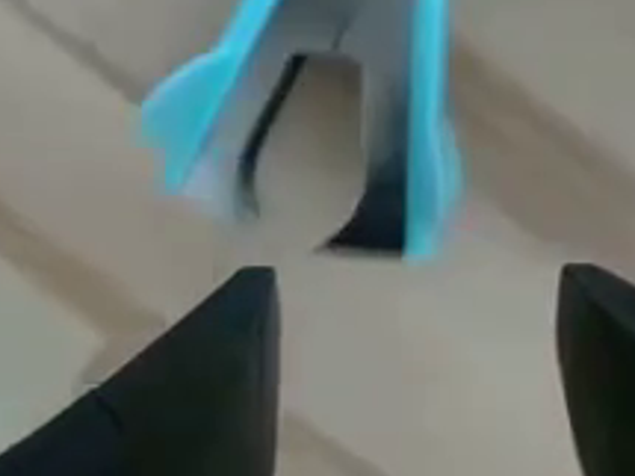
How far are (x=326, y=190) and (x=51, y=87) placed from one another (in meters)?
0.057

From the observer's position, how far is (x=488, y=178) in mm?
177

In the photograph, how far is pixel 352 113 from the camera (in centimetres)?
17.6

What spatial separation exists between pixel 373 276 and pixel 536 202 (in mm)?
35

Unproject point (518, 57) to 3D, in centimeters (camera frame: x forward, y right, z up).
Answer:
(16.5, 3.5, 3.2)

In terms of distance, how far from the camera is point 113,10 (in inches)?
6.96

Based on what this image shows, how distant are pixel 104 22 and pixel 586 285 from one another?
11.3cm

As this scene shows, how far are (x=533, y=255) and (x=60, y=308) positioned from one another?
10.1 centimetres

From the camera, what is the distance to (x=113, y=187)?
0.194m

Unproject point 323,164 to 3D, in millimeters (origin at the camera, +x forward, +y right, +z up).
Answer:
(182, 1, 14)

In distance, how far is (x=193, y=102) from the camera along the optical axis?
0.140 m

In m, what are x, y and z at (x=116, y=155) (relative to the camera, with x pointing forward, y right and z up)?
(0.191, -0.039, 0.017)

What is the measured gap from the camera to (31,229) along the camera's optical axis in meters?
0.202

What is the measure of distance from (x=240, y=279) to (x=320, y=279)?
0.091 metres

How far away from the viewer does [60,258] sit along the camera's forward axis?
204 millimetres

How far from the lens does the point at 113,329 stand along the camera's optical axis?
210mm

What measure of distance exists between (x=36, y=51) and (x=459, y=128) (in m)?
0.082

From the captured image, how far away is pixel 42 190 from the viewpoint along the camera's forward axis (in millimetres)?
198
